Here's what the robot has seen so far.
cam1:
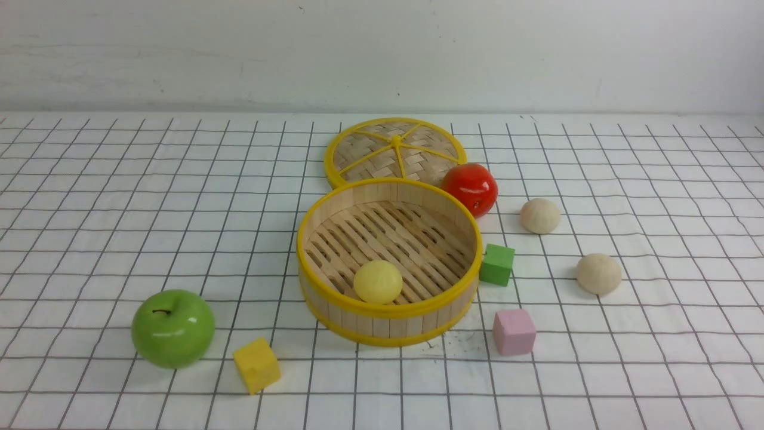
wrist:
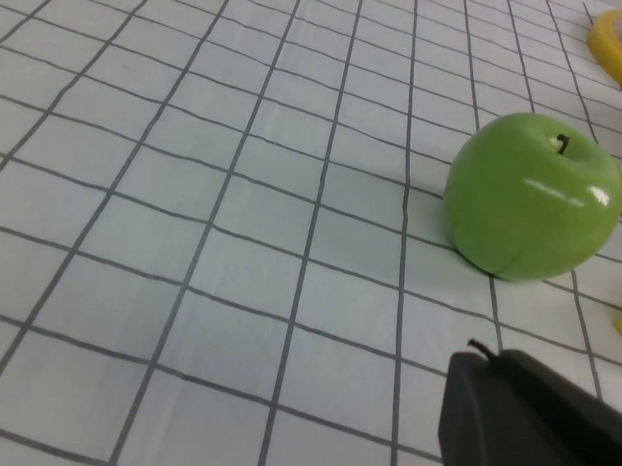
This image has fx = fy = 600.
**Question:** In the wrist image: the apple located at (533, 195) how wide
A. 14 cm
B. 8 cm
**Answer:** B

